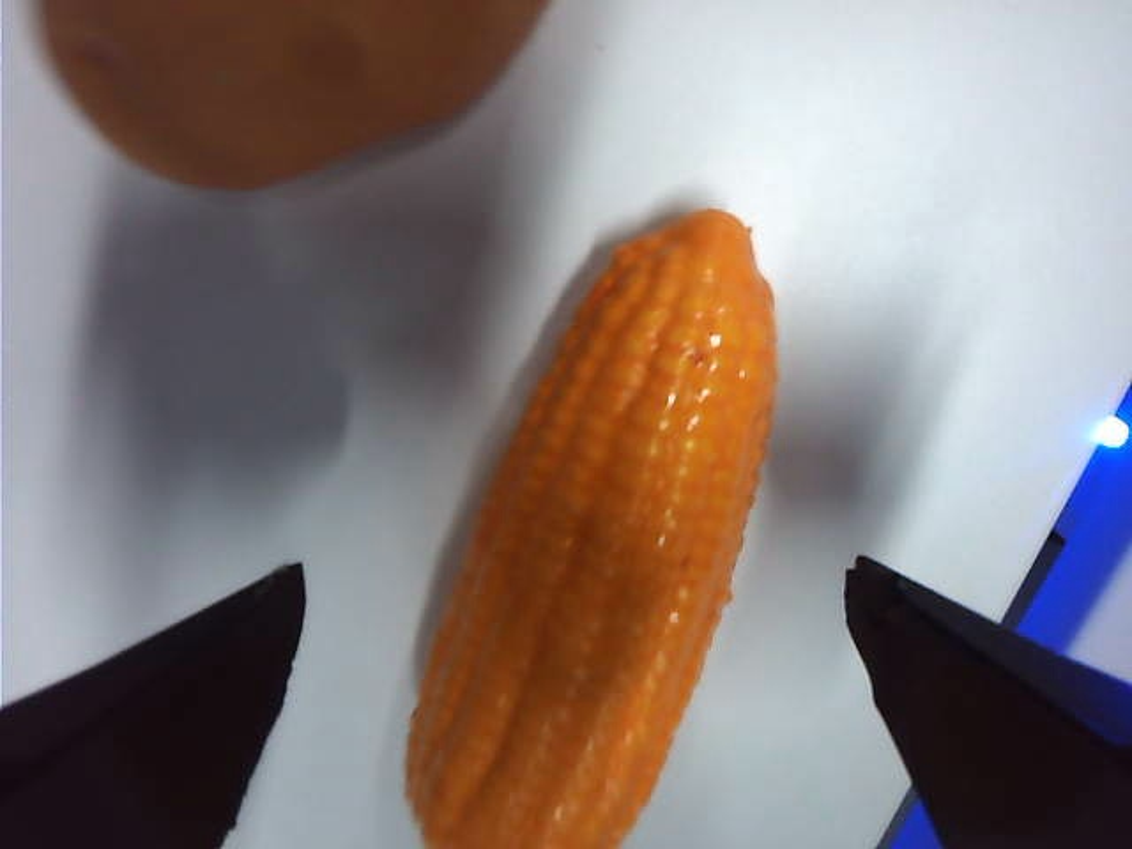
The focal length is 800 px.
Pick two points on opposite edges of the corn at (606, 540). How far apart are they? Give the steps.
True span ~ 5.2 cm
Edges: (483, 496), (731, 586)
Span in the image = sqrt((731 - 483)**2 + (586 - 496)**2) = 264 px
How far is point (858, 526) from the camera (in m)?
0.187
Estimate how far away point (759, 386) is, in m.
0.147
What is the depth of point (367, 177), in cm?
16.8
